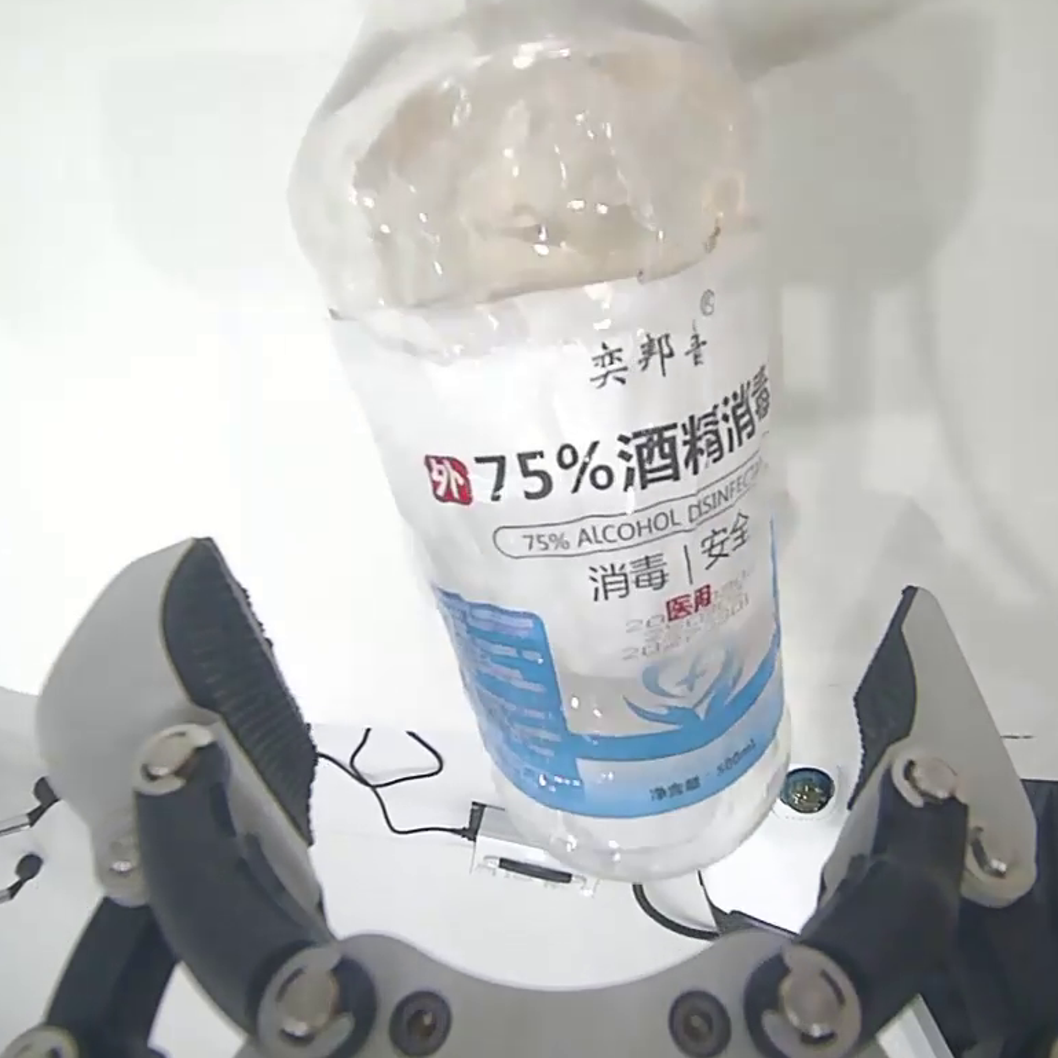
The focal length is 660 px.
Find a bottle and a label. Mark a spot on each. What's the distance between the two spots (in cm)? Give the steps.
Bottle: pixel (644, 683), depth ≈ 10.5 cm
Label: pixel (577, 476), depth ≈ 8.8 cm
Gap across the image ≈ 3.2 cm
Depth gap = 10.5 − 8.8 = 1.7 cm
Total distance = √(gap across the image² + depth gap²) = √(3.2² + 1.7²) = 3.6 cm
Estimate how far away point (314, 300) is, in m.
0.140
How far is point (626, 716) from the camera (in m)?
0.108
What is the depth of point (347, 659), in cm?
19.9
